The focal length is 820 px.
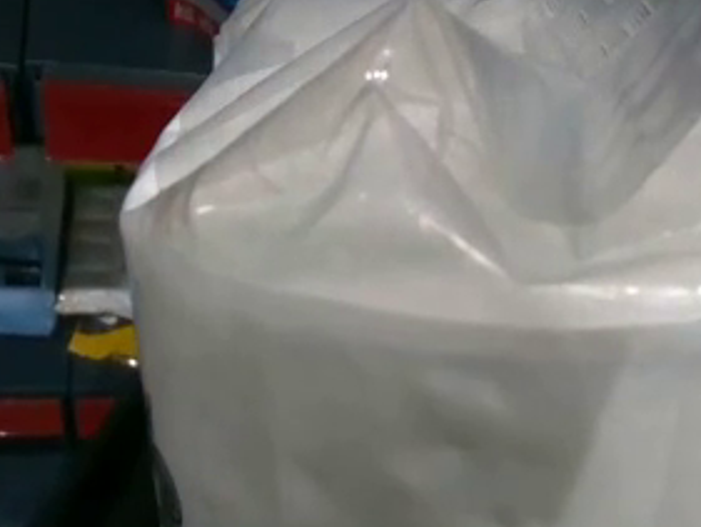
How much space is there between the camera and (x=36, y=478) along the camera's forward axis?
107.3 centimetres

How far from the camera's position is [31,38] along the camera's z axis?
418mm

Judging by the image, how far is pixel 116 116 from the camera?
1.376ft

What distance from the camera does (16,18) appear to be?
0.423 m

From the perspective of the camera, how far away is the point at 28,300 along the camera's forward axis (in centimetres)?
75.3

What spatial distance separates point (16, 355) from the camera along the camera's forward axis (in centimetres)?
76.7

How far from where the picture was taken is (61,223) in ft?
2.607

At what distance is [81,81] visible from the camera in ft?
1.352
